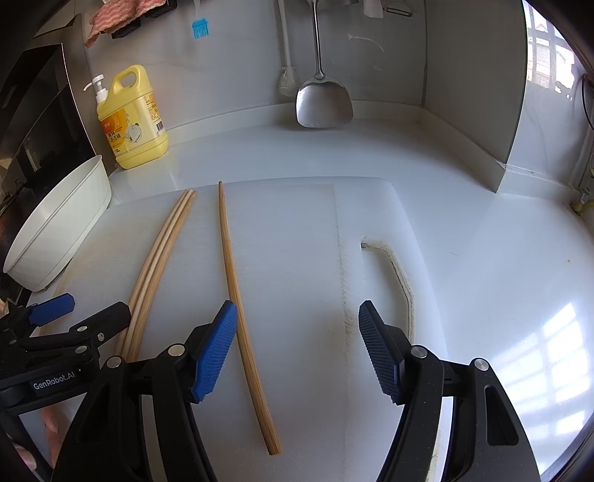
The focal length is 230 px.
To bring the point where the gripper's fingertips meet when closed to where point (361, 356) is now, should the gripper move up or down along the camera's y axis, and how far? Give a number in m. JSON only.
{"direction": "down", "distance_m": 0.020}

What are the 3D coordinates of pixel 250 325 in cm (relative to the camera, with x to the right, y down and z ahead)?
(-2.8, 4.3, 12.8)

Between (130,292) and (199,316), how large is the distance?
0.077 meters

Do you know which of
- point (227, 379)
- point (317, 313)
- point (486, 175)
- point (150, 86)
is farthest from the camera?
point (150, 86)

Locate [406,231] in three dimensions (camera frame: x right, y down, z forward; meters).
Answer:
(0.086, -0.017, 0.168)

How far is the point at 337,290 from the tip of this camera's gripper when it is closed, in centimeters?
2.8

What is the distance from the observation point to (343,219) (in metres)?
0.180

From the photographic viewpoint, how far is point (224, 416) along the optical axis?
0.304ft

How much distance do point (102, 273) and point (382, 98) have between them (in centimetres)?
54.1

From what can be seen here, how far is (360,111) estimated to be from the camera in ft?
1.261

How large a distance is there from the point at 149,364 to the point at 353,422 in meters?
0.096

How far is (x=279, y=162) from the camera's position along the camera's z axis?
276 mm

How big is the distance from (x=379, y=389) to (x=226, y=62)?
1.722 ft

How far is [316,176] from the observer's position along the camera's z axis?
0.228 m

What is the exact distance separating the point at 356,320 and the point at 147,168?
0.453 meters

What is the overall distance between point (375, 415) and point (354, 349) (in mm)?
39

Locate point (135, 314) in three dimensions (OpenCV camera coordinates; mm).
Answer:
(-118, 44, 130)

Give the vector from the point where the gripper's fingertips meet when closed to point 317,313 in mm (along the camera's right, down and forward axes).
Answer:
(10, -1, 1)

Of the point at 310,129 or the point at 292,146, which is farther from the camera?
the point at 310,129

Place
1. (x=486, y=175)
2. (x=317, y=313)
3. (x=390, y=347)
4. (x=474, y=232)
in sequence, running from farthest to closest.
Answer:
(x=486, y=175) → (x=474, y=232) → (x=317, y=313) → (x=390, y=347)

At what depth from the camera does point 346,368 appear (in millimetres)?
107

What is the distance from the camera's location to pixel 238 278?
0.495ft

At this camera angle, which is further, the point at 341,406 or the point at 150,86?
the point at 150,86

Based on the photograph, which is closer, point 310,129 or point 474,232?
point 474,232

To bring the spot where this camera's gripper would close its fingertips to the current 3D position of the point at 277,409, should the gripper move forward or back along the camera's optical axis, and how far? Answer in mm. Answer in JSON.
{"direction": "back", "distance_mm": 34}

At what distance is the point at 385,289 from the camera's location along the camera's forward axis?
13.8 cm

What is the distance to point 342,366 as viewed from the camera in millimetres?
109
